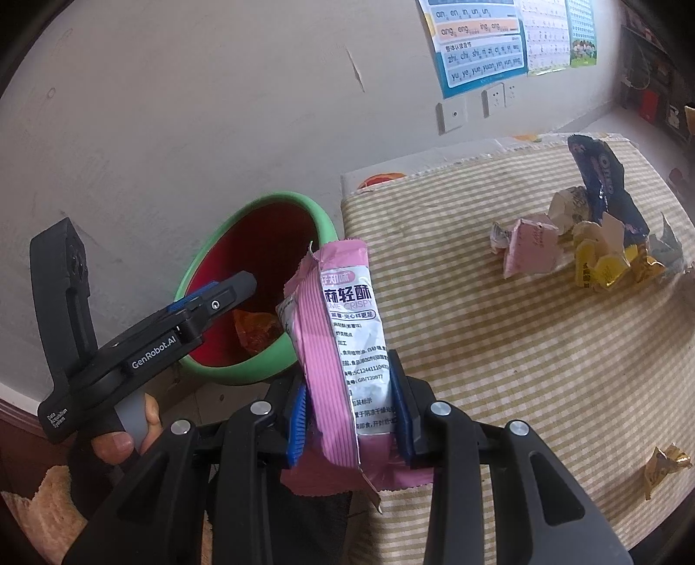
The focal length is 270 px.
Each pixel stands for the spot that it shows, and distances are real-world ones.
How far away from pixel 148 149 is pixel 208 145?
0.110 m

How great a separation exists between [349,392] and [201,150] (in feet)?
1.505

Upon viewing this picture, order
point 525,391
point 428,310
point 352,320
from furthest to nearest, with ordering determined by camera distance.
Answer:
point 428,310, point 525,391, point 352,320

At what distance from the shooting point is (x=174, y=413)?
85.3 cm

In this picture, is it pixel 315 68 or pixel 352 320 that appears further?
pixel 315 68

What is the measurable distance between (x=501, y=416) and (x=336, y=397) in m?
0.150

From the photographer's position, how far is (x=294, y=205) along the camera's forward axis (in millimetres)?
306

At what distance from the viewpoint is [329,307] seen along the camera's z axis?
0.107 m

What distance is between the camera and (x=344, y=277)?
0.372ft

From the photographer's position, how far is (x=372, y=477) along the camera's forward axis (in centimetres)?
8.6

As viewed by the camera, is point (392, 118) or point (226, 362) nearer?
point (226, 362)

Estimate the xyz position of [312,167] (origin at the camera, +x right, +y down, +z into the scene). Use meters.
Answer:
(-0.071, -0.251, 0.491)

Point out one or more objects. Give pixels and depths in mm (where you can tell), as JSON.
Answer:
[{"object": "pink carton", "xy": [532, 245], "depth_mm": 183}, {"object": "pink-and-white snack packet", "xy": [342, 343], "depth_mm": 101}, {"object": "dark blue cookie bag", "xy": [603, 183]}]

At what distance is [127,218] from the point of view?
0.358 metres

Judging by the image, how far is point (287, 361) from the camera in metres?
0.236

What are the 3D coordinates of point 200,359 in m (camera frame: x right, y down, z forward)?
(-0.180, 0.081, 0.284)

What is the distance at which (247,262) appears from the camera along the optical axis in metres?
0.407

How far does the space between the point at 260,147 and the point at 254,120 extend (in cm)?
5.7
